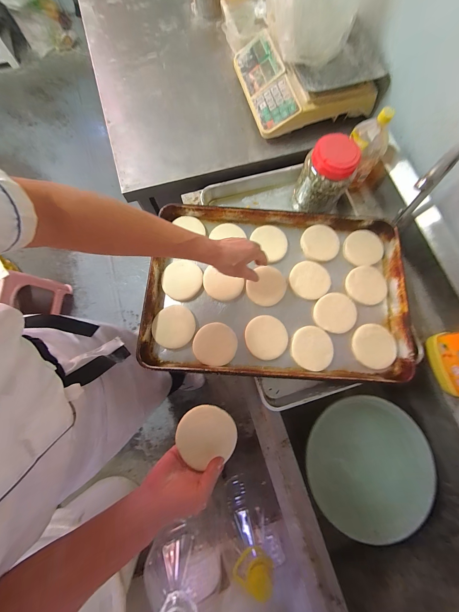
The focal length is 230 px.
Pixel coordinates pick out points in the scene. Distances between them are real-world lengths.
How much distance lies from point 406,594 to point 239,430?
31.60 inches

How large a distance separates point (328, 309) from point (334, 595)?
61.4 centimetres

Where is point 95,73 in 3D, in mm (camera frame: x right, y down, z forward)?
(-470, -820, 799)

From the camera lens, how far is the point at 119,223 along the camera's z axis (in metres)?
0.320

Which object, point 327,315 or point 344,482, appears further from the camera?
point 344,482

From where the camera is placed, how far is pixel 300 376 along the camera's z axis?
511 millimetres

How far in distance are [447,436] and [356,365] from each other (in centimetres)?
39.4

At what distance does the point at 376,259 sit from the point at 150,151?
0.745 m

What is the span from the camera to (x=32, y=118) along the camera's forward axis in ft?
6.139

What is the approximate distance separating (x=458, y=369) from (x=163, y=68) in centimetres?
126.4

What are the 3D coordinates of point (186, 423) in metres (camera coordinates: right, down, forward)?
(-0.074, 0.204, 0.419)

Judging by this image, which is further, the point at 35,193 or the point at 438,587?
the point at 438,587

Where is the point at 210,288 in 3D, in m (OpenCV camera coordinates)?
(-0.046, -0.045, 0.584)

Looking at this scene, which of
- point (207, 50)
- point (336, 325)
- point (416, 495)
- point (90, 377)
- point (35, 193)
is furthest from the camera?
point (207, 50)

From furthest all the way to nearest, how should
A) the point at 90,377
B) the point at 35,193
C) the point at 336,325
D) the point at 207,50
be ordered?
the point at 207,50, the point at 336,325, the point at 90,377, the point at 35,193

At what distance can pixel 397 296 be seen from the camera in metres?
0.577

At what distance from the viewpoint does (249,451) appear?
1269 mm

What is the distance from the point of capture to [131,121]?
75.1 cm

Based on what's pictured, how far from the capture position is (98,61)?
807 millimetres

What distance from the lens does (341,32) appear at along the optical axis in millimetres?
623

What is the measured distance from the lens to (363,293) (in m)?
0.588

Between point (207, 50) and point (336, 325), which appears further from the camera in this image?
point (207, 50)

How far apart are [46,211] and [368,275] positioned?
2.183 ft
